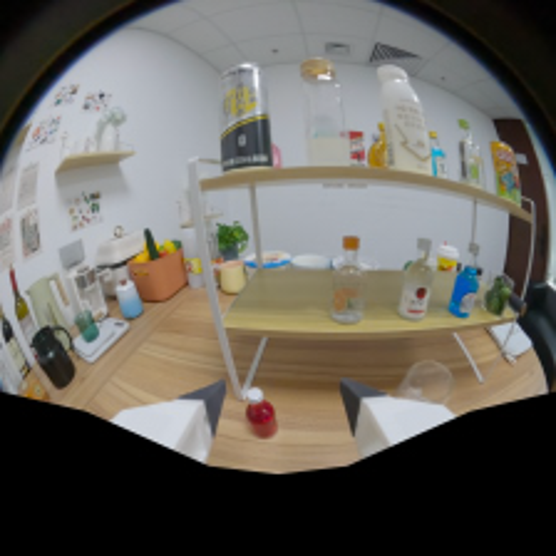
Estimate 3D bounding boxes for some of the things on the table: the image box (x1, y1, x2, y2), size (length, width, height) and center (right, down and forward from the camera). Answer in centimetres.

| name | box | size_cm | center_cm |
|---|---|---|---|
| red bottle | [246, 387, 278, 437] | [3.7, 2.4, 9.8] | [-2.1, 18.1, 23.6] |

